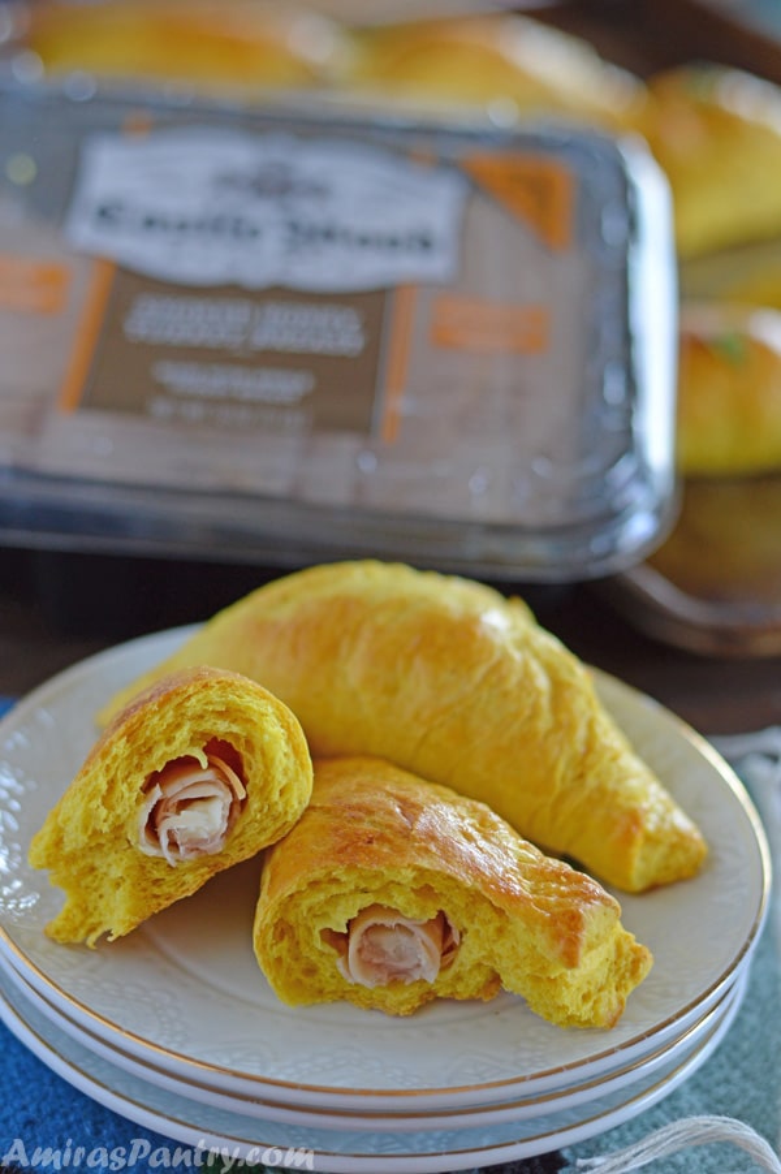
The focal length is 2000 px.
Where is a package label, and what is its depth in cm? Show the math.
Pixel: (264, 212)
Edges: (73, 197), (460, 224)
Size in the image = √((460 − 73)² + (224 − 197)²) = 388 px
True size ≈ 11.5 cm
Depth = focal length × true size / size in the image = 2000 × 11.5 / 388 = 59.3 cm
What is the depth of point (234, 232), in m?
0.59
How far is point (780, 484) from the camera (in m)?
0.61
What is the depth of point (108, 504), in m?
0.51
